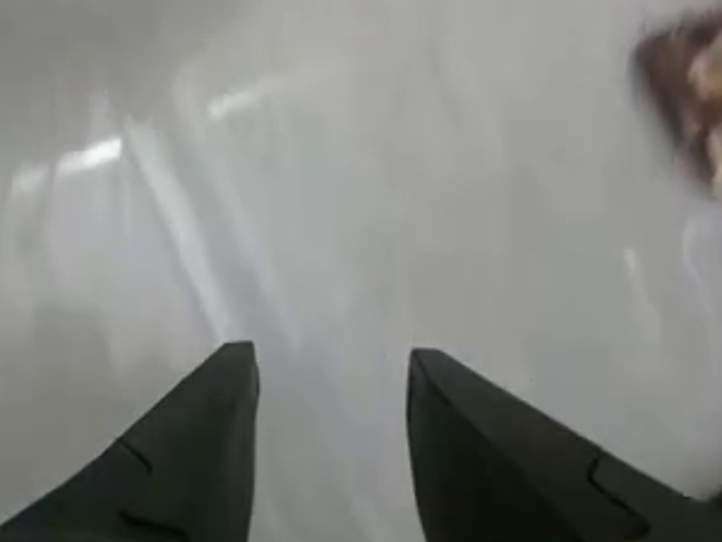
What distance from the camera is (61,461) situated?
0.216 meters

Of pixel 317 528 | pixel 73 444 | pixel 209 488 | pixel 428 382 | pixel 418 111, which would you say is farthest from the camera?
pixel 418 111

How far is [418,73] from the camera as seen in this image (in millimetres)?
272

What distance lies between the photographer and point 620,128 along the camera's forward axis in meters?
0.299

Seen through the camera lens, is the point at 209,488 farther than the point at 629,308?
No

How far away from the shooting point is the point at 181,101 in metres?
0.240

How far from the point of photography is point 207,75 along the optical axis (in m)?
0.245

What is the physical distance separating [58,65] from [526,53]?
16.4 cm

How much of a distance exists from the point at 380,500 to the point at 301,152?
112 mm

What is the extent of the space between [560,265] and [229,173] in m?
0.120

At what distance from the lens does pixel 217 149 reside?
0.243m

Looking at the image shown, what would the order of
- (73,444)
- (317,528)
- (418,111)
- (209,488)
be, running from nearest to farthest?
(209,488), (73,444), (317,528), (418,111)

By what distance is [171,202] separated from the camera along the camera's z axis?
9.26 inches

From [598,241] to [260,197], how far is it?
0.405 ft

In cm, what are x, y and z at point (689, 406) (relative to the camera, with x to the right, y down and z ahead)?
(11.4, 4.7, 29.3)

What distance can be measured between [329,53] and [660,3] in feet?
0.461

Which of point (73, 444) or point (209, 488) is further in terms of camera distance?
point (73, 444)

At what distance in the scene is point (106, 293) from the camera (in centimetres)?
22.6

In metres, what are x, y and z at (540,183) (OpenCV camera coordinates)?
(0.062, -0.031, 0.284)

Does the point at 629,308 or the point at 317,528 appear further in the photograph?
the point at 629,308

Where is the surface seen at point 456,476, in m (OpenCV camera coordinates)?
(0.010, 0.022, 0.088)

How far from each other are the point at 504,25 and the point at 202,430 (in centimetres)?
24.5

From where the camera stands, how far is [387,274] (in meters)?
0.259
